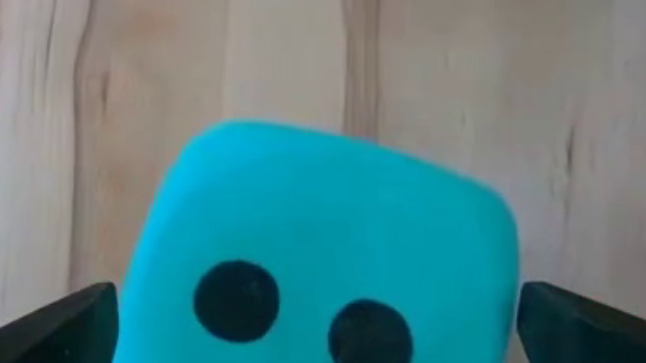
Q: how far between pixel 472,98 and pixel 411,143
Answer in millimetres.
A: As the crow flies, pixel 472,98 to pixel 411,143 is 26 mm.
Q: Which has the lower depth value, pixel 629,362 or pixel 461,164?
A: Between pixel 461,164 and pixel 629,362, the nearer to the camera turns out to be pixel 629,362.
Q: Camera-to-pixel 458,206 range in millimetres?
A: The scene depth at pixel 458,206 is 115 mm.
